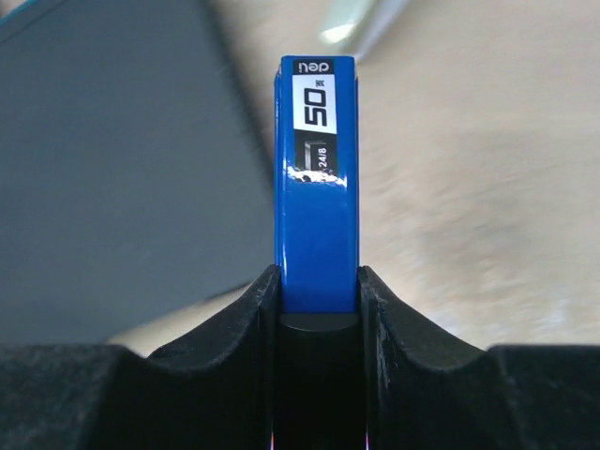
### Which is farther out, pixel x=488, y=257 or pixel x=336, y=386?
[a] pixel x=488, y=257
[b] pixel x=336, y=386
[a]

